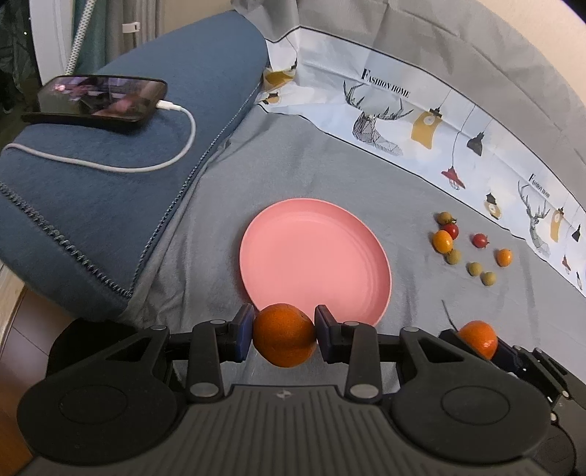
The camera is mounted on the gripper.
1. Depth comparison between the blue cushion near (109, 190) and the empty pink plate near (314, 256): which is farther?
The empty pink plate.
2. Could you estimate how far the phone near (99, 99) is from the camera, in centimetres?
18.3 cm.
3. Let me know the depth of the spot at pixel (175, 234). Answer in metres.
0.298 m.
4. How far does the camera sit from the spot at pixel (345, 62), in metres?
0.510 m.
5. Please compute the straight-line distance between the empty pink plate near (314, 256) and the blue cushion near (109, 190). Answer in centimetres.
25.1 cm.
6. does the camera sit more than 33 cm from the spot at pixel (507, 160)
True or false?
True.
